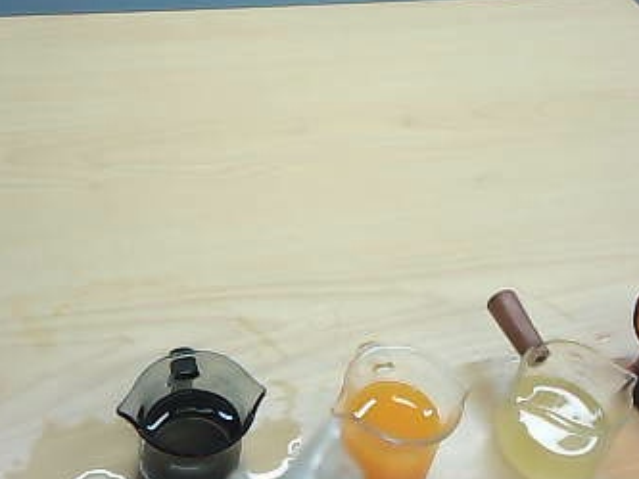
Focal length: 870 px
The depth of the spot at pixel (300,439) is 47.7 centimeters.
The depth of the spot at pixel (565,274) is 59.9 centimeters.
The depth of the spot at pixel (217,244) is 57.5 centimeters.
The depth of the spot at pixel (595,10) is 90.0 centimeters.
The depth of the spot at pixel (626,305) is 58.7 centimeters.
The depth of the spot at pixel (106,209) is 58.3 centimeters.
